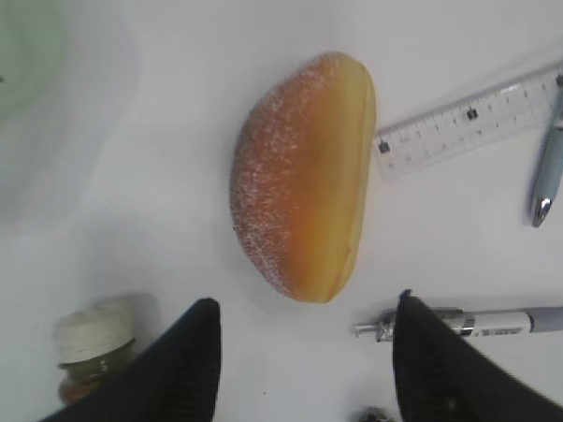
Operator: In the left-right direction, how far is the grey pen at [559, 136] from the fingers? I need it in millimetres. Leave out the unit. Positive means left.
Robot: -135
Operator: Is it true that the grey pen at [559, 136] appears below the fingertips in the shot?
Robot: no
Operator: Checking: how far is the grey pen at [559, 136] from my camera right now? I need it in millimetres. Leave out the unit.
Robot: 248
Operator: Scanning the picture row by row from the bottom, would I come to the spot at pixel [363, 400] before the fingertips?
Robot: yes
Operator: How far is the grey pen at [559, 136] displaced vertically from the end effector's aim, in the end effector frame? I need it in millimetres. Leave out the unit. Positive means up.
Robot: 20
